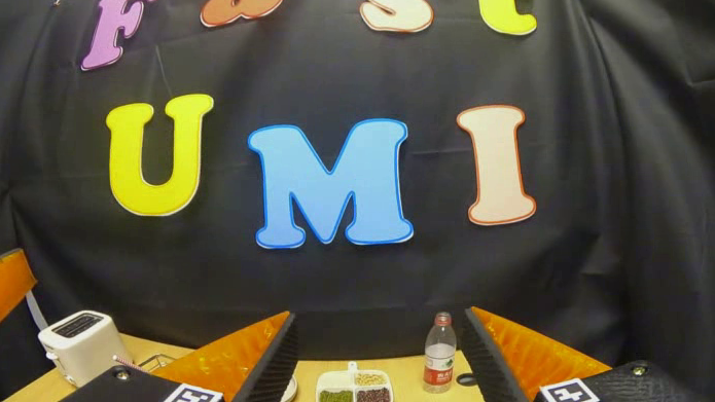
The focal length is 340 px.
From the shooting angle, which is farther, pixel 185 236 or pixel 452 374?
pixel 185 236

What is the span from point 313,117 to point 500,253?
0.556 meters

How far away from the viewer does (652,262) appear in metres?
0.549

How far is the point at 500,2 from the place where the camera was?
2.274 ft

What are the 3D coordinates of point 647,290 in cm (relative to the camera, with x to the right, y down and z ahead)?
(70.3, 27.0, 55.0)

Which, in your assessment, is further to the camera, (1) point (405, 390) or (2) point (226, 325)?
(2) point (226, 325)

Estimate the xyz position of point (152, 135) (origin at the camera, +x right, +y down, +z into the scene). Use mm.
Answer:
(-497, -170, 675)

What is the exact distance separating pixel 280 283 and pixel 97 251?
0.532m

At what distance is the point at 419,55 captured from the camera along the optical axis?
68.8 cm

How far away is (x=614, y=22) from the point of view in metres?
0.601

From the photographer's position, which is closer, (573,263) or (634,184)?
(634,184)

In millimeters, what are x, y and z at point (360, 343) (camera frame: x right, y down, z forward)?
(3, 398, 743)

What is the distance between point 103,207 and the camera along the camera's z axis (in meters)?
0.673

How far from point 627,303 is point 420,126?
0.754 metres

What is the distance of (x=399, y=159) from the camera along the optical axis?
0.704 m

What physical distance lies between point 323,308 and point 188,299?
34.0 cm

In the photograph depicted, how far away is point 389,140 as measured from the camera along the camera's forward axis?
2.294ft

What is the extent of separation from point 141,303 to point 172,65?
27.61 inches

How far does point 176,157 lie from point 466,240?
2.296 ft

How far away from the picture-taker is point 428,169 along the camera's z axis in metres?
0.706

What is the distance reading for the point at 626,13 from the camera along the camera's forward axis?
55.9 cm
